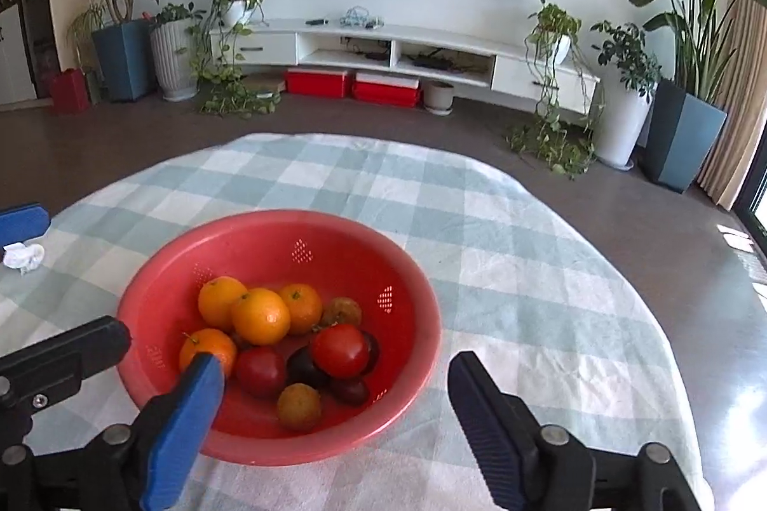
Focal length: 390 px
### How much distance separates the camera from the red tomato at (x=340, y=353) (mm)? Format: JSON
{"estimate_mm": 218}

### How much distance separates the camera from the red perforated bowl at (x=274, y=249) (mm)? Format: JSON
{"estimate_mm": 303}

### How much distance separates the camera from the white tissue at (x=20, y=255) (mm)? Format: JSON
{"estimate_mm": 305}

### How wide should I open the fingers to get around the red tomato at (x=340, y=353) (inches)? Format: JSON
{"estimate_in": 1.3}

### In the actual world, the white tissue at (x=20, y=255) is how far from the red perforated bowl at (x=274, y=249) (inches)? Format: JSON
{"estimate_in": 10.9}

